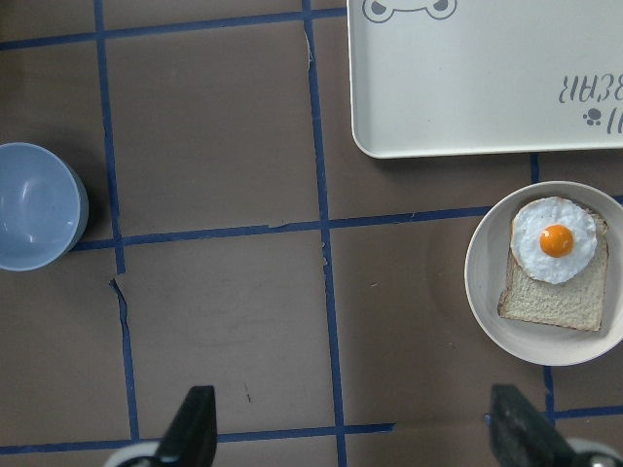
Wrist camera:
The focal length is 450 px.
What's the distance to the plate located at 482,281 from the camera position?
50.5 centimeters, roughly.
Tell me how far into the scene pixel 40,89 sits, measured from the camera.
52.6 centimeters from the camera.
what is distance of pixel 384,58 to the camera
Its depth is about 51.0 centimeters.
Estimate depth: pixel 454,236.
It's roughly 51.2 centimeters from the lens.
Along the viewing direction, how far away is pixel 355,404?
Somewhere near 52.1 centimeters.
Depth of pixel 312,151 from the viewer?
The camera is 51.6 centimeters from pixel 312,151.
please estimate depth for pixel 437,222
That's 51.3 centimeters.
